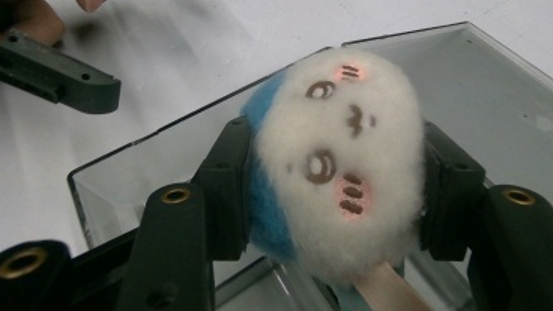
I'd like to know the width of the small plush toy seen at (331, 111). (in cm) ~4.4 cm
